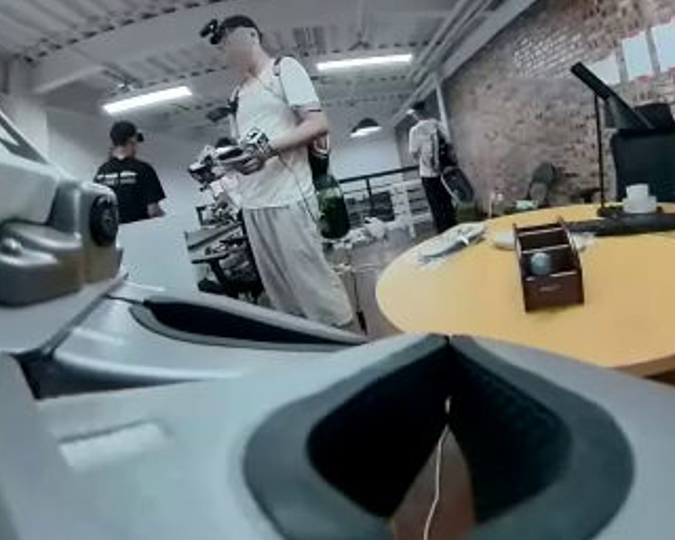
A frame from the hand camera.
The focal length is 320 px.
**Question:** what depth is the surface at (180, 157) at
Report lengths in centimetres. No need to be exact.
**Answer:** 590 centimetres.

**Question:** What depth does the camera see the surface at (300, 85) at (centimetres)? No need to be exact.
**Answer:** 119 centimetres.

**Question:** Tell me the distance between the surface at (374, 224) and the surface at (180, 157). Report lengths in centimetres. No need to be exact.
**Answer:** 396 centimetres.

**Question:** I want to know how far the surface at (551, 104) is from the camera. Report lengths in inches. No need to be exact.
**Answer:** 84 inches.

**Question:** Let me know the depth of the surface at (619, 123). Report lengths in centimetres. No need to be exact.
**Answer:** 62 centimetres.

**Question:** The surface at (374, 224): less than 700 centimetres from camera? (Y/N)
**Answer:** Y.

